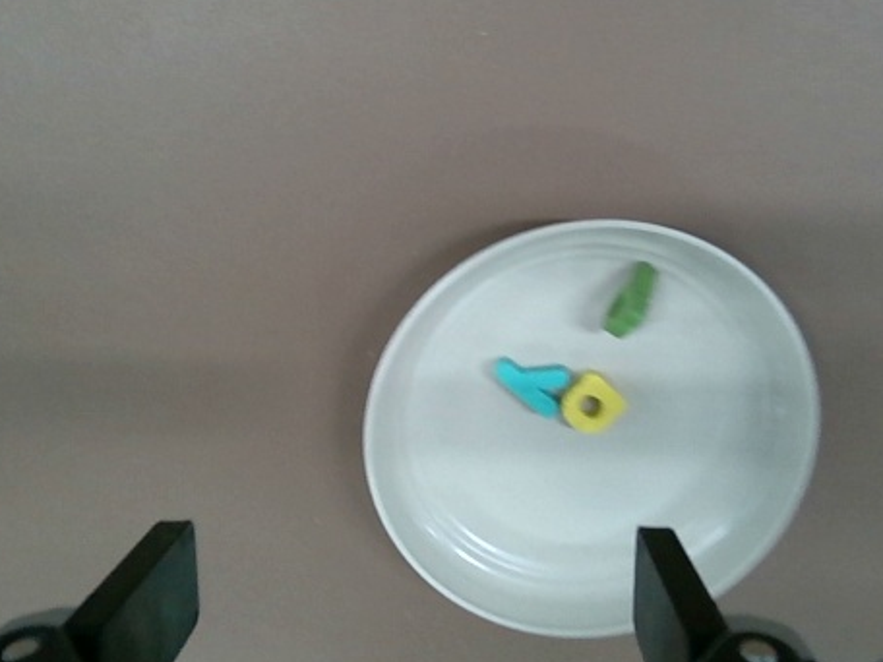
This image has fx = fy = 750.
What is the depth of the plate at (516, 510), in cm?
32.6
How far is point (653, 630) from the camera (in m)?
0.132
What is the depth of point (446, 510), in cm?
35.1
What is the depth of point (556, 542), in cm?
36.0
